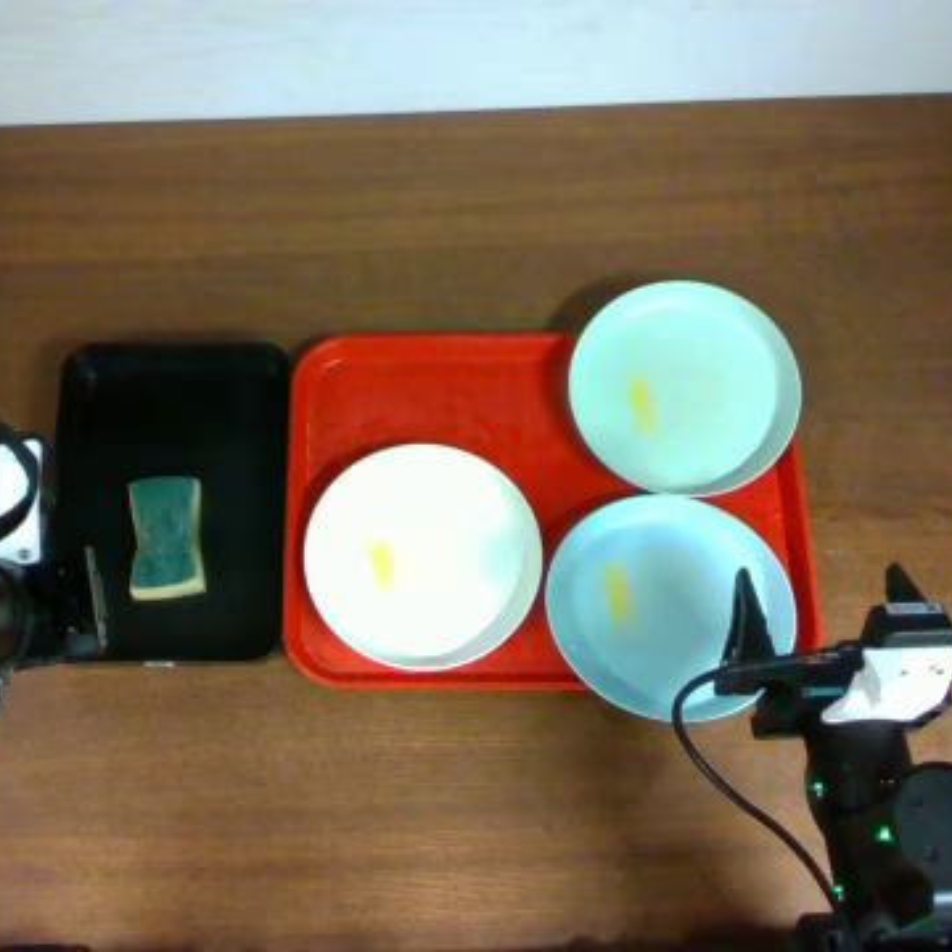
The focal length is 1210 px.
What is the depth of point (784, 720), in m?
0.722
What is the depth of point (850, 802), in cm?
68.4
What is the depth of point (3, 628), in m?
0.585
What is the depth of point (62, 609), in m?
0.651
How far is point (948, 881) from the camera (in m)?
0.586
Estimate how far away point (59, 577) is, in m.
0.652
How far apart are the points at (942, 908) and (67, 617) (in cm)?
46.6
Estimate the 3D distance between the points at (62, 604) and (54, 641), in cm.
2.0
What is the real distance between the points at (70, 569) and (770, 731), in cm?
42.9
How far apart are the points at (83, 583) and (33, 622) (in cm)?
3.9
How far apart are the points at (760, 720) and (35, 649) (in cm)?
42.9
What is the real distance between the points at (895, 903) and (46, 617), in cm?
47.0
